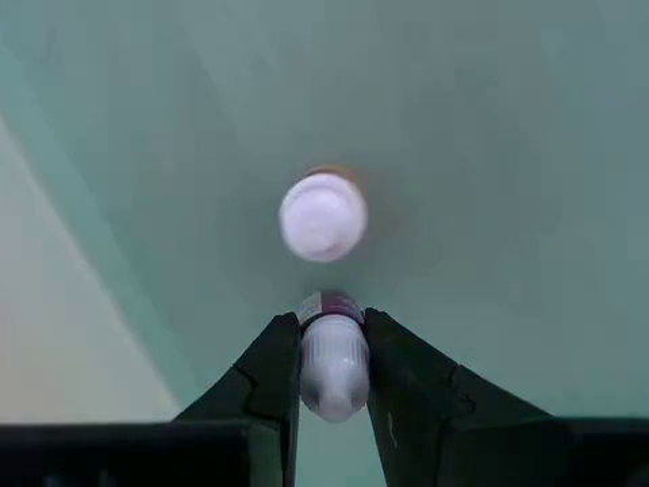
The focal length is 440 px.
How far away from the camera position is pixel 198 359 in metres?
0.138

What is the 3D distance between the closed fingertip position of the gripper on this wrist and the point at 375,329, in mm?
18

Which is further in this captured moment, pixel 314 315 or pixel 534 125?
pixel 534 125

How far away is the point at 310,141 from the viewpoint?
4.84 inches

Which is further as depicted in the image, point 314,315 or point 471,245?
point 471,245

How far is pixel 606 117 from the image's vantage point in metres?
0.122

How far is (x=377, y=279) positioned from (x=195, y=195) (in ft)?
0.195

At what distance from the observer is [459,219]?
5.06 inches

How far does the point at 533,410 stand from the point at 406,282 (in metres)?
0.071

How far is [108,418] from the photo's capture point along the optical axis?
0.141m

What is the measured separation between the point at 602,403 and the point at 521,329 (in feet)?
0.118

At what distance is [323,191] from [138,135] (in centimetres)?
6.9

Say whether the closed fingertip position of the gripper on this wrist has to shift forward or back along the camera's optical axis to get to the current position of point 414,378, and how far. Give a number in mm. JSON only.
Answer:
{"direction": "back", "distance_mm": 38}

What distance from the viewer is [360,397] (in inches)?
3.38

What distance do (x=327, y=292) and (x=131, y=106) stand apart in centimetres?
7.8

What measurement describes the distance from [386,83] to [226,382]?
89mm

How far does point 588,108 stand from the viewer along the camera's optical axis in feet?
0.398

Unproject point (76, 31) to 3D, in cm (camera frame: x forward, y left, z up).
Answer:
(11.4, 6.8, 5.8)

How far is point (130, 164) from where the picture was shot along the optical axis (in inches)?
4.87

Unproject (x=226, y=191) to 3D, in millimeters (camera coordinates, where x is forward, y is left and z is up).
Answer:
(126, 29, 15)

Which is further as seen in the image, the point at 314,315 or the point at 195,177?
the point at 195,177

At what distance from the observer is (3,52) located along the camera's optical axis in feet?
0.377

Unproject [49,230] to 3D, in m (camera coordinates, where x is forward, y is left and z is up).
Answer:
(0.125, 0.084, 0.004)

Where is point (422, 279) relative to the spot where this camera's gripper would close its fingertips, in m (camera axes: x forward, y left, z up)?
(0.023, -0.029, 0.010)

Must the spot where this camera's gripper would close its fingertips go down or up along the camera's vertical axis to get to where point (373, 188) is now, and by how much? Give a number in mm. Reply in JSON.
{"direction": "up", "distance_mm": 36}
